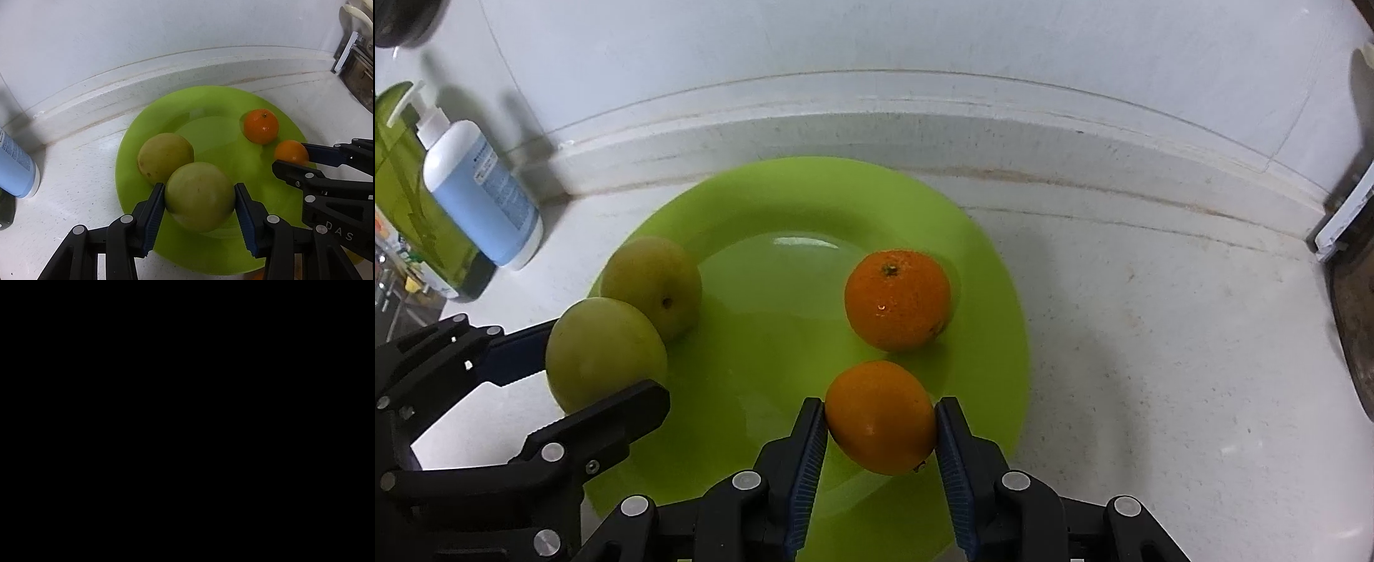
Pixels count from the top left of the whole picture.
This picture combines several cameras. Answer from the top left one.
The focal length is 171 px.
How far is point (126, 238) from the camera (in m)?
0.06
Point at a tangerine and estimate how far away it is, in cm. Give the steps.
Position in the image: (260, 126)
Opposite edges: (255, 108), (264, 144)
Apparent span = sqrt((264 - 255)^2 + (144 - 108)^2) = 37 px
Real span: about 4.1 cm
Depth = focal length * real span / apparent span = 171 * 4.1 / 37 = 18.9 cm
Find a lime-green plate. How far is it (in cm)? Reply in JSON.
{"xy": [218, 133], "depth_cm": 20.2}
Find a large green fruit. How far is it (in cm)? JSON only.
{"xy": [199, 196], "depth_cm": 9.0}
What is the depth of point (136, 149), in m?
0.17
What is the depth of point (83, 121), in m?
0.19
